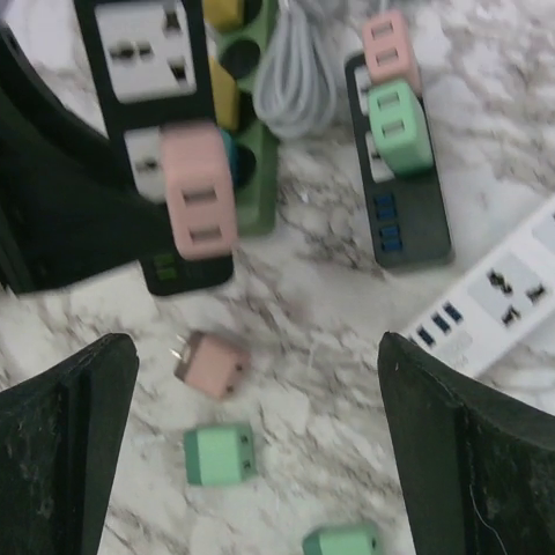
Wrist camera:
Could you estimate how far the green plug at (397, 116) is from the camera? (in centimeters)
The green plug at (397, 116) sits 28.7 centimeters from the camera.
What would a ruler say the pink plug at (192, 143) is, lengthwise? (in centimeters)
In the real world, the longest dimension of the pink plug at (192, 143) is about 5.7 centimeters.
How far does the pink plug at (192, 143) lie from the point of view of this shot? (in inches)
In this image, the depth of the pink plug at (192, 143) is roughly 7.9 inches.
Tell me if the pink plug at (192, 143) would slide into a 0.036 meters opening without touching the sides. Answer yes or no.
yes
